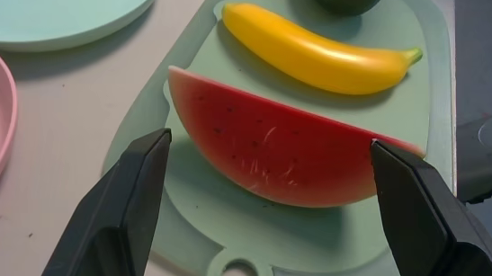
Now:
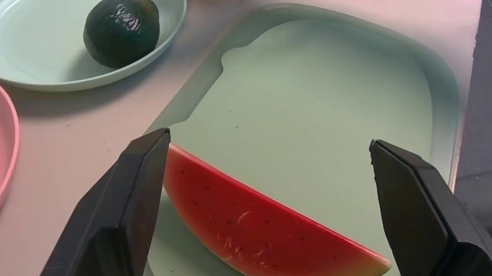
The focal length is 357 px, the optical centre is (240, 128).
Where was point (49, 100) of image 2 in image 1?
[38, 62]
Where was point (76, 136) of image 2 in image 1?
[73, 93]
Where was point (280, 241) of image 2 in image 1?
[310, 152]
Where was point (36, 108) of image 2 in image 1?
[25, 70]
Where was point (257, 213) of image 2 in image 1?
[285, 127]
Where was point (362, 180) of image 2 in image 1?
[368, 111]
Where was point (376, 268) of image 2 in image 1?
hidden
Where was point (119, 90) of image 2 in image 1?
[111, 47]
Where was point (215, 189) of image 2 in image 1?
[238, 109]
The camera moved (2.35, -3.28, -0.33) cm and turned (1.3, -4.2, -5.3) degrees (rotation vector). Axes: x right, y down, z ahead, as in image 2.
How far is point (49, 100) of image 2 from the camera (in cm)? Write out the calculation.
In image 1: (38, 62)
Lens distortion: small
With the camera's turn undone = (38, 62) rotated by (-1.3, 4.2, 5.3) degrees = (78, 56)
Disparity in y = 56 - 100 = -44 px
Pixels from centre = 56 - 128 = -72 px
Depth = (focal length * move down - pixels from centre * move ahead) / disparity = (357 * (-3.28) - (-72) * (-0.33)) / (-44) = (-1170.96 - 23.76) / (-44) = -1194.72 / (-44) = 27.2 cm
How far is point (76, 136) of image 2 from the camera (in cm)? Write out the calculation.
In image 1: (73, 93)
Lens distortion: small
With the camera's turn undone = (73, 93) rotated by (-1.3, 4.2, 5.3) degrees = (108, 89)
Disparity in y = 89 - 136 = -47 px
Pixels from centre = 89 - 128 = -39 px
Depth = (focal length * move down - pixels from centre * move ahead) / disparity = (357 * (-3.28) - (-39) * (-0.33)) / (-47) = (-1170.96 - 12.87) / (-47) = -1183.83 / (-47) = 25.2 cm
